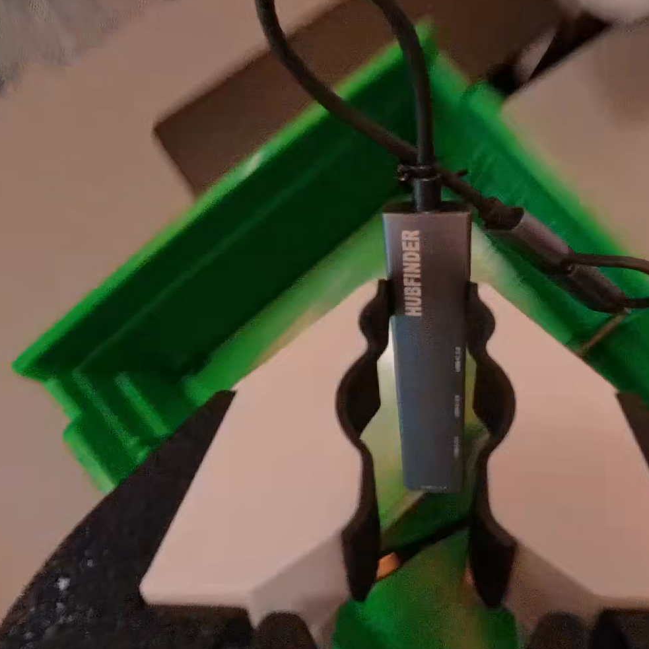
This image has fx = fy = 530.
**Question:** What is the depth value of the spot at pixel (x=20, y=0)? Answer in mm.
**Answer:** 1297 mm

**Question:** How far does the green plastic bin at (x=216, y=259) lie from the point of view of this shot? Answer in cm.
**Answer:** 25 cm

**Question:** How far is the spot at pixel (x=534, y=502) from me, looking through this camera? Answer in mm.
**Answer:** 70 mm

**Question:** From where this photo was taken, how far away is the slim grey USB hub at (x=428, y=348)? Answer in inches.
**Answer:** 6 in

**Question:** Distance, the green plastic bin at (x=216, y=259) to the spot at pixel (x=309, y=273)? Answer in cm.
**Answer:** 8 cm

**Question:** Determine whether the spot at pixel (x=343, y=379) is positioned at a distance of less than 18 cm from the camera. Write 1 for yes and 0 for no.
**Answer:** 1

